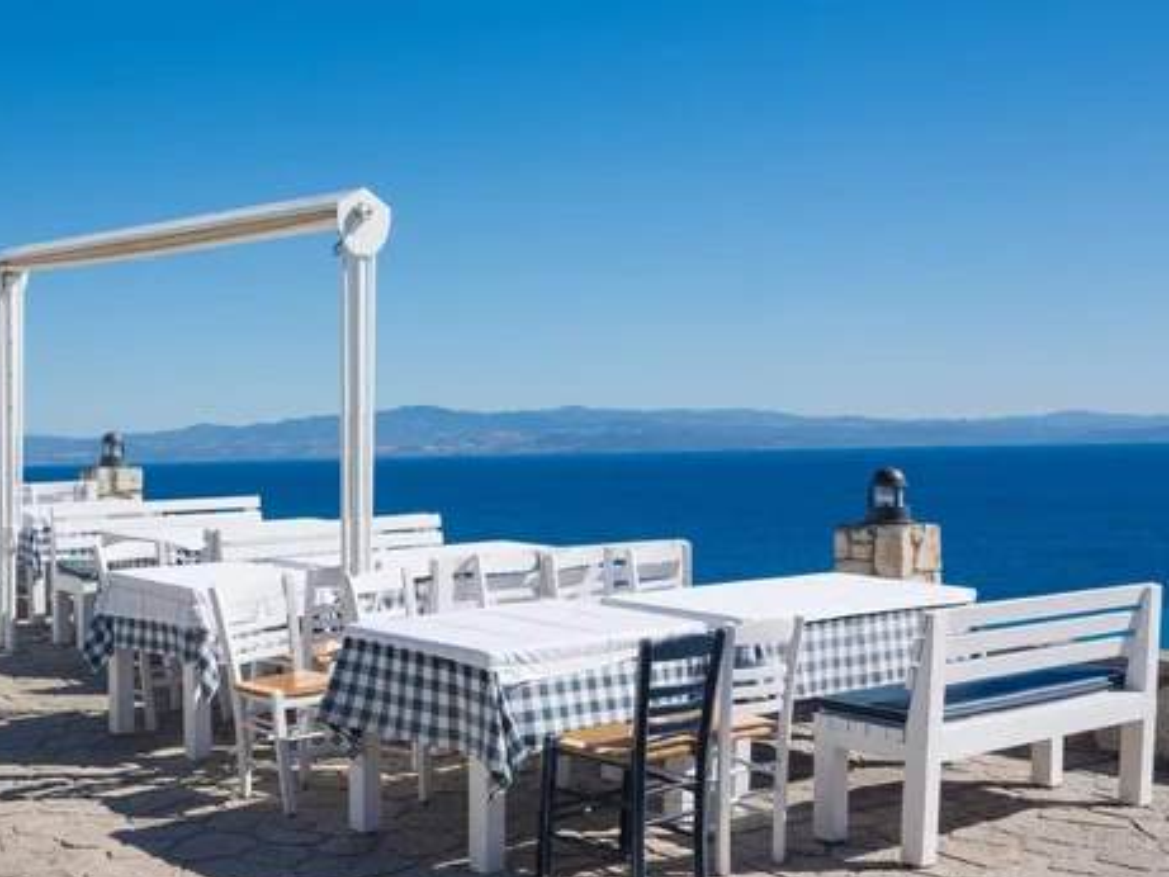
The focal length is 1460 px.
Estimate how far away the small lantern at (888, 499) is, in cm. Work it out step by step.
Opposite edges: (888, 466), (888, 524)
Physical span: about 33.8 cm
Span in the image = 524 - 466 = 58 px
Distance = focal length * physical span / span in the image = 1460 * 33.8 / 58 = 850.8 cm
